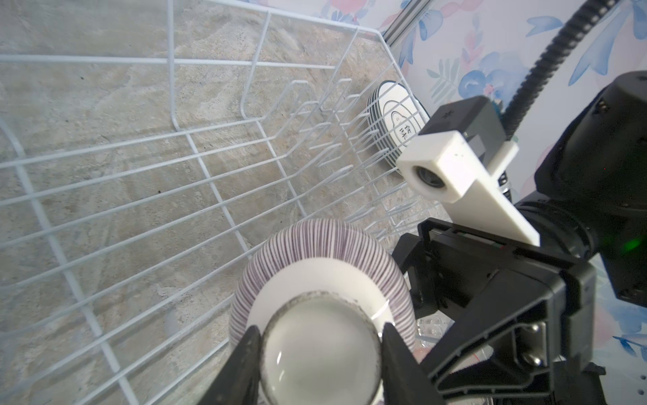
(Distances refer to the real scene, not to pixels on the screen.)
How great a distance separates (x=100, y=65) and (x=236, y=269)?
0.747 ft

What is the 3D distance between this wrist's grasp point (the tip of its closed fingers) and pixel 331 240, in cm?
4.1

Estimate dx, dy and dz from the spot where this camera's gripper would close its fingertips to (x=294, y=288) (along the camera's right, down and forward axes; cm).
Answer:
(-1.0, -1.8, 0.4)

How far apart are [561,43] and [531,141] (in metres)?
0.578

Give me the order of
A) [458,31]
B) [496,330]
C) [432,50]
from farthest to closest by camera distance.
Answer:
[432,50]
[458,31]
[496,330]

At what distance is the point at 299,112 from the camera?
0.343 metres

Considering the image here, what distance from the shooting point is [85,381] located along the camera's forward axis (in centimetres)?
15.4

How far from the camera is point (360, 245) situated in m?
0.116

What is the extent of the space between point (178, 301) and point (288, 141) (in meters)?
0.221

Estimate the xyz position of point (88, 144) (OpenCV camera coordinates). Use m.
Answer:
(-0.200, -0.051, 0.197)

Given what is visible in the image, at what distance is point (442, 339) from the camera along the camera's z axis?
0.116m

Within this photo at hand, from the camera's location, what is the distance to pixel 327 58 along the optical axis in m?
0.445

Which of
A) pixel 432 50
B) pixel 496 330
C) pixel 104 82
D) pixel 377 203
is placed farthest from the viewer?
pixel 432 50

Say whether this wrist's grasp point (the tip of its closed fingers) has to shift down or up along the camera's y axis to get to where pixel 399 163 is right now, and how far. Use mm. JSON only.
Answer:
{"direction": "up", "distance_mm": 75}

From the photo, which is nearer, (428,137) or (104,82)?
(428,137)

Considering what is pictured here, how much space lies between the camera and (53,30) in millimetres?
208

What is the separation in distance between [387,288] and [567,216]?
0.482 feet

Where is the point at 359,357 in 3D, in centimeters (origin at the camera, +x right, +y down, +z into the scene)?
(1.7, 5.6, 9.0)

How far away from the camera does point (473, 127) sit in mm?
111

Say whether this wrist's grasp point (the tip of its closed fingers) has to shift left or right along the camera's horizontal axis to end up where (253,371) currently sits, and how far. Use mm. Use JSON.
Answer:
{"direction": "left", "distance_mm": 23}

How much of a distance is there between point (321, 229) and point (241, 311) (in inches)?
2.16

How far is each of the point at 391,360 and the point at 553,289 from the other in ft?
0.307

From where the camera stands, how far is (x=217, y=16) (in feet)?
1.057

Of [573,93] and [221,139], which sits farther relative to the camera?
[573,93]

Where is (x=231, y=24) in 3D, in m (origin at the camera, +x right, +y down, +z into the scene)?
(-0.127, -0.251, 0.332)

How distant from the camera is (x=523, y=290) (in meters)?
0.111

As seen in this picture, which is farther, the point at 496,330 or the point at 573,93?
the point at 573,93
